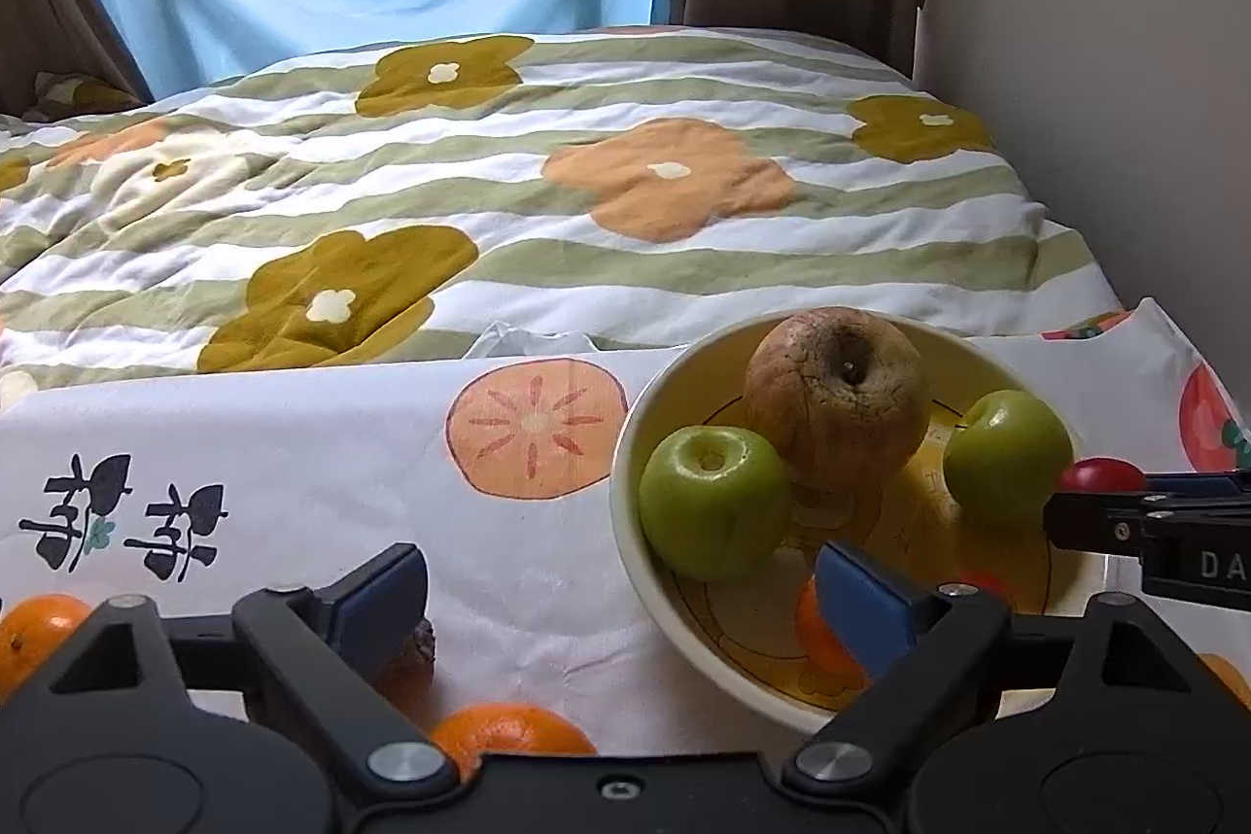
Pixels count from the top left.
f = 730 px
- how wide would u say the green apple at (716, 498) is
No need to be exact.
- About 52 millimetres across.
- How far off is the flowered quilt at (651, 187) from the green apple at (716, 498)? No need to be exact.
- I get 636 millimetres.
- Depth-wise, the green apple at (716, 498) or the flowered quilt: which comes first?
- The green apple, by the look of it.
